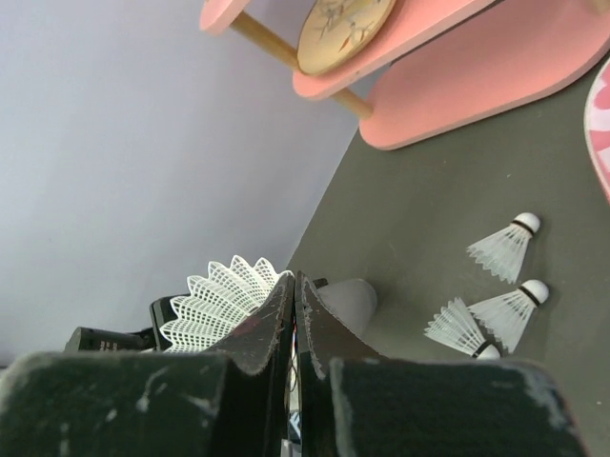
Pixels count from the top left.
### how far away is the shuttlecock @ <224, 300> from the camera in this shot
In centimeters, please. Round it. Spell it out.
Twenty-seven centimetres.

### how far away is pixel <575, 421> from the camera in this shot
In centimeters, please. Round it. Spell it out.
Thirty-five centimetres.

### how far away is pixel <361, 288> from the camera in this shot
In centimeters, please. Round it. Spell it out.
Fifty-five centimetres.

### how far away is pixel <255, 326> from the camera in this shot
In centimeters, please. Round it. Spell it out.
Nine centimetres.

### how far away is pixel <95, 21> from the camera in this shot
In centimeters, please. Round it. Spell it out.
Fifty-four centimetres.

### how far away is pixel <135, 69> from the camera in this shot
In centimeters, please. Round it. Spell it out.
Fifty-eight centimetres.

### hey which is further back, pixel <351, 168> or pixel <518, 65>
Pixel <351, 168>.

### Estimate the true distance between the shuttlecock @ <224, 300> and pixel <518, 65>. In centimeters, please. Round it. Spell it out.
Forty-nine centimetres.

